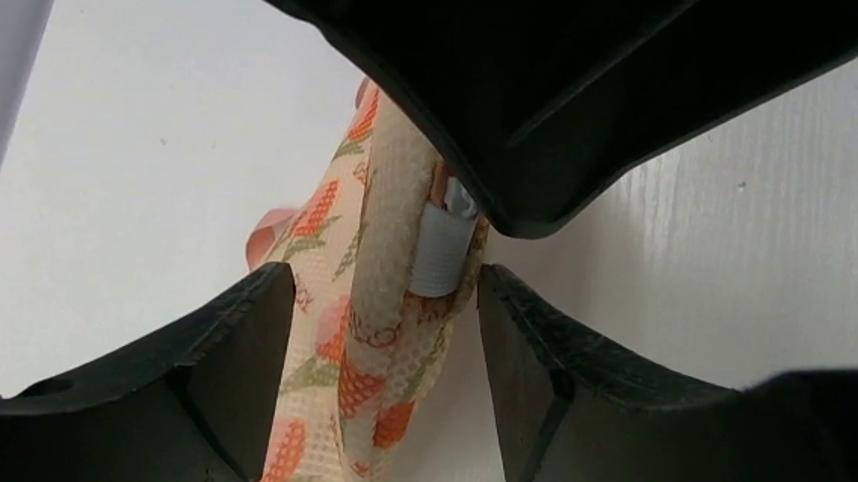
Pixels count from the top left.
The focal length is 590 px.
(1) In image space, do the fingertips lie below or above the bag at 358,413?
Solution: above
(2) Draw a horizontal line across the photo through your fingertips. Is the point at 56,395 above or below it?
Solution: below
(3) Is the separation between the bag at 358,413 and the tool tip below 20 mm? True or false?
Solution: false
